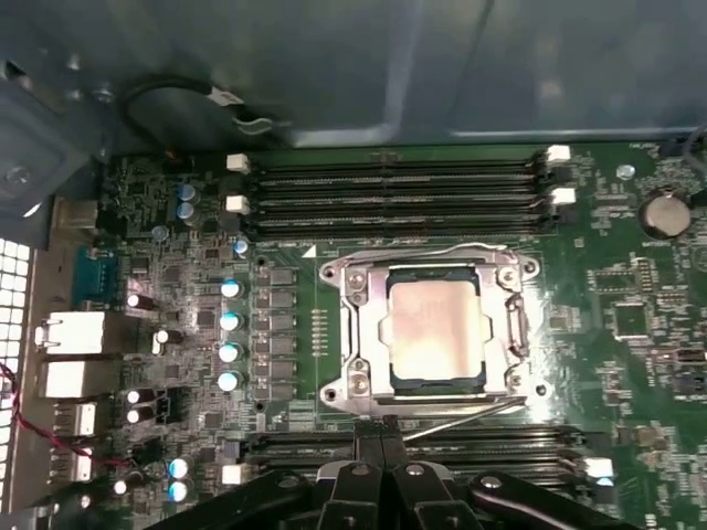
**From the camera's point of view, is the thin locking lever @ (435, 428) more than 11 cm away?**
yes

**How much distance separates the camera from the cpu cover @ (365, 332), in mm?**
Somewhere near 196 mm.

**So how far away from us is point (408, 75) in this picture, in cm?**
Somewhere near 16.6 cm.

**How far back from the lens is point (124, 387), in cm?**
The depth is 19.8 cm.

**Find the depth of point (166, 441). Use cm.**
Somewhere near 19.4 cm.

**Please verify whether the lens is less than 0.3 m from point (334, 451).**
yes

